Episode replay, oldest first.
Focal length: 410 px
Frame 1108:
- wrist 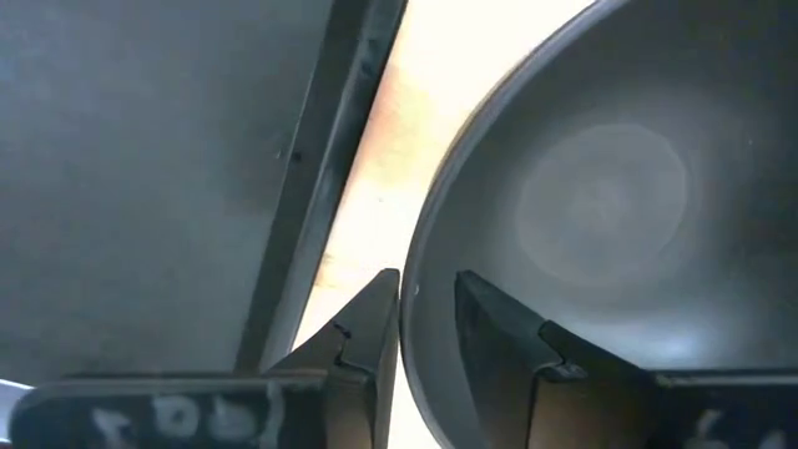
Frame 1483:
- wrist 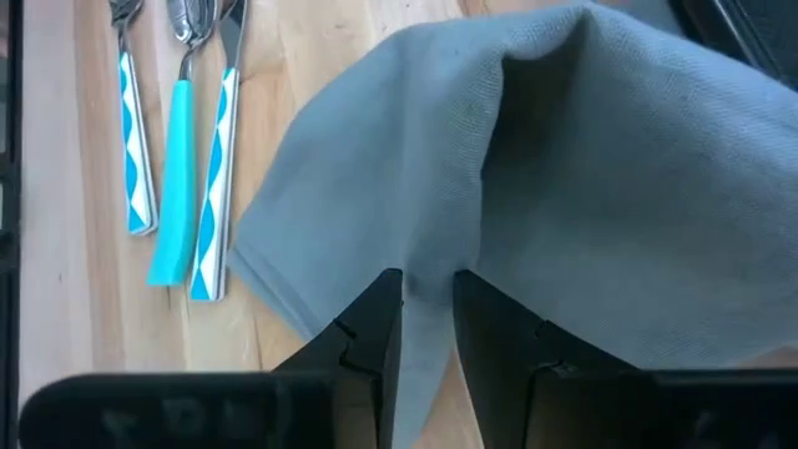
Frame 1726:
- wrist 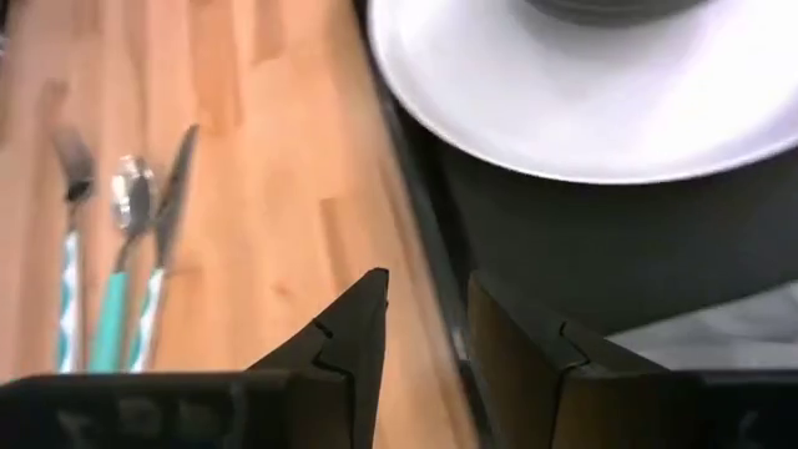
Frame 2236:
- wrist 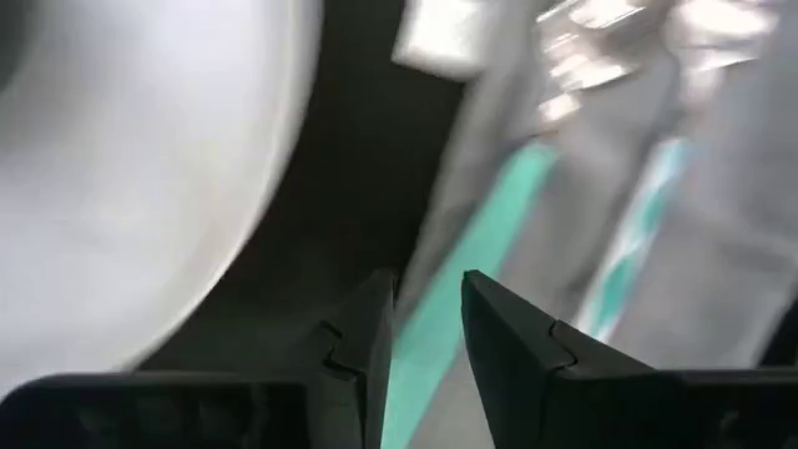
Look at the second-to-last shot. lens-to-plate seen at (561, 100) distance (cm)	21.8
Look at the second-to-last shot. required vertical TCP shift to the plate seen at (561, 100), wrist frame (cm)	4.2 up
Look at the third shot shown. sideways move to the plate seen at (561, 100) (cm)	7.7 to the right
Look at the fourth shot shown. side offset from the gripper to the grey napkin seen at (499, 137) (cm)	2.5 to the right
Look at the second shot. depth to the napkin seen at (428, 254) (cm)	11.5
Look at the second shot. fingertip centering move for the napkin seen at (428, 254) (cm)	0.2 to the left, 0.7 up
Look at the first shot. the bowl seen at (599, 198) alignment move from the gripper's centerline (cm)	6.0 to the right, 1.4 up
